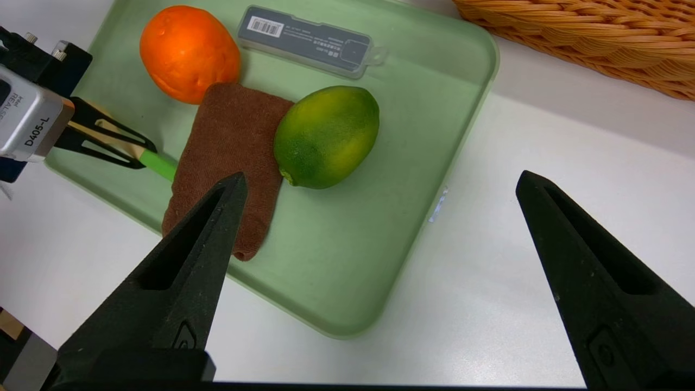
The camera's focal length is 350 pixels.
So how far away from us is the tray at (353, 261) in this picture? 11.0 inches
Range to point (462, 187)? 10.8 inches
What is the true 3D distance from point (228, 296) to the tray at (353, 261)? 4.4 inches
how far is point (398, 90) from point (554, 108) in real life 4.8 inches
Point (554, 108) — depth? 10.7 inches
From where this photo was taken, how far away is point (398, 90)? 11.7 inches
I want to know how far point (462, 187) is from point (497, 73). 3.8 inches
